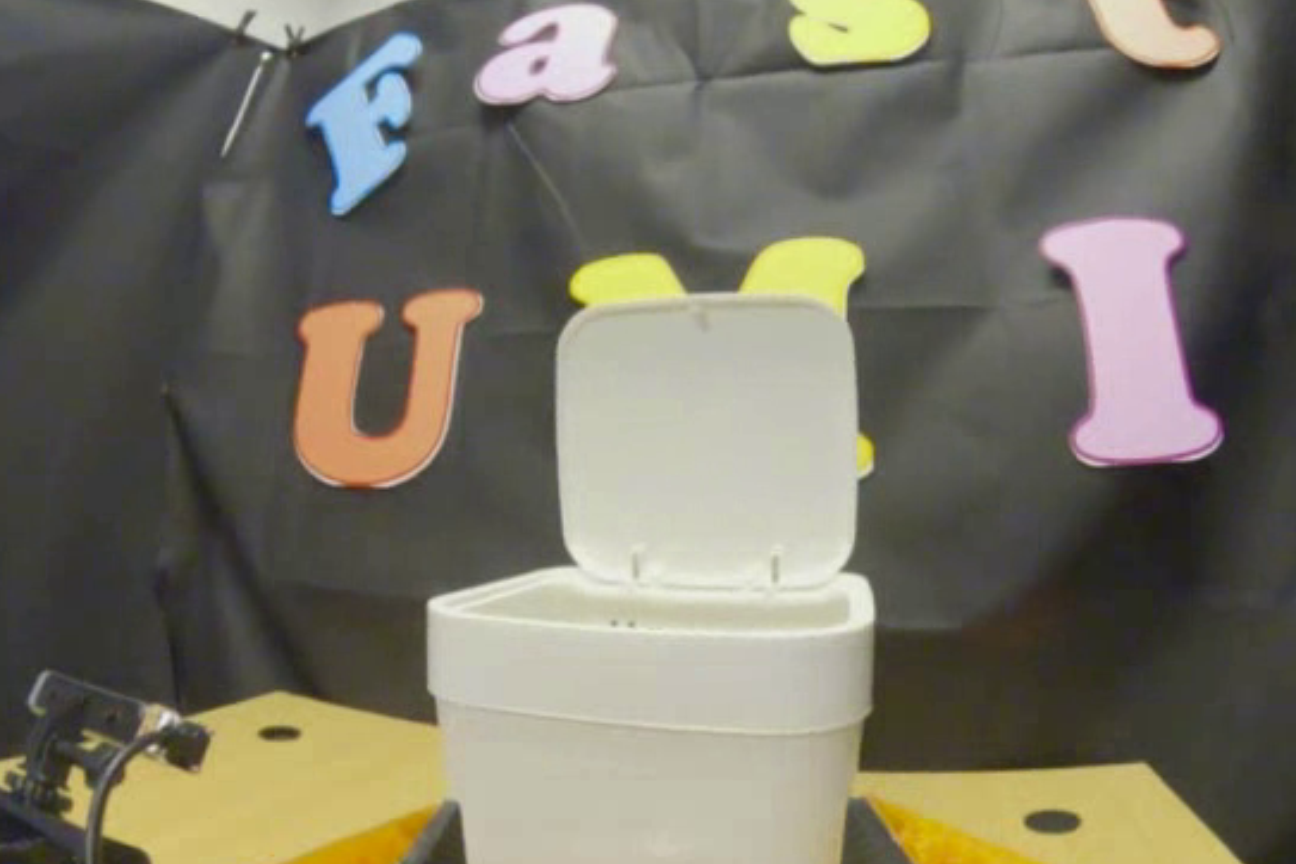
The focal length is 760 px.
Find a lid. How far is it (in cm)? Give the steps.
Position in the image: (705, 375)
Opposite edges: (559, 441), (855, 441)
Size in pixels = 855 - 559 = 296 px
True size: about 19.0 cm
Depth = focal length * true size / size in pixels = 760 * 19.0 / 296 = 48.8 cm
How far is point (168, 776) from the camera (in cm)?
64.2
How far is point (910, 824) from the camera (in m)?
0.14
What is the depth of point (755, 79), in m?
0.87
